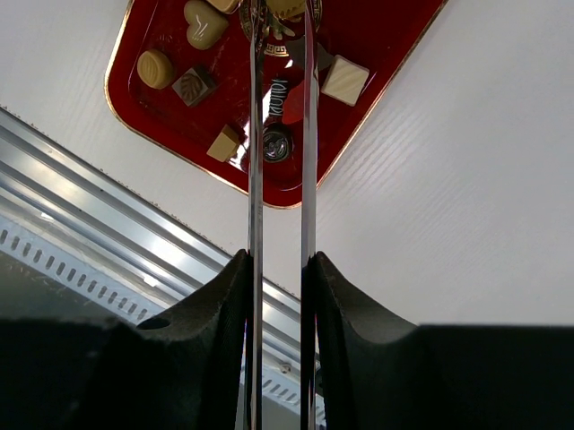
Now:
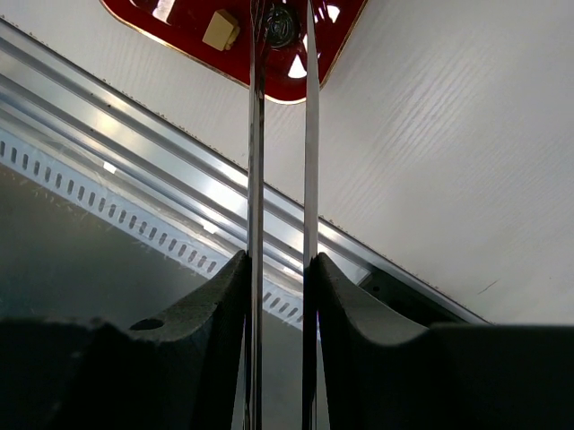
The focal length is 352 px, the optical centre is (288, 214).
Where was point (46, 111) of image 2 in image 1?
[35, 192]
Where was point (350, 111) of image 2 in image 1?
[331, 213]
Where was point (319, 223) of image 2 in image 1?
[297, 304]
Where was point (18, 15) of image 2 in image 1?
[23, 109]
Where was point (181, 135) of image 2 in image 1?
[173, 223]
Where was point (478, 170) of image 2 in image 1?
[437, 265]
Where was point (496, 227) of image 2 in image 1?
[451, 311]
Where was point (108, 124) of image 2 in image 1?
[100, 209]
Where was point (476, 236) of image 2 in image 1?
[435, 318]
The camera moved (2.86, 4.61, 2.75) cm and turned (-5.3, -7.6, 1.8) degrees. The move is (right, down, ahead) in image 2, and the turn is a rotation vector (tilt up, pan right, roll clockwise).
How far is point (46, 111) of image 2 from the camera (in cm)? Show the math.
Same point in image 1: (35, 192)
Lens distortion: small
Corrected for the turn = (35, 192) rotated by (5.3, 7.6, -1.8) degrees = (97, 169)
Parallax in y = 169 - 111 = 58 px
Pixels from centre = 169 - 214 = -45 px
Depth = (focal length · move down - pixels from centre · move ahead) / parallax = (352 · 4.61 - (-45) · 2.75) / 58 = (1622.72 - (-123.75)) / 58 = 1746.47 / 58 = 30.1 cm
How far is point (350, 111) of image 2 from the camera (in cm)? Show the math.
Same point in image 1: (331, 213)
Lens distortion: small
Corrected for the turn = (331, 213) rotated by (5.3, 7.6, -1.8) degrees = (379, 178)
Parallax in y = 178 - 111 = 67 px
Pixels from centre = 178 - 214 = -36 px
Depth = (focal length · move down - pixels from centre · move ahead) / parallax = (352 · 4.61 - (-36) · 2.75) / 67 = (1622.72 - (-99)) / 67 = 1721.72 / 67 = 25.7 cm
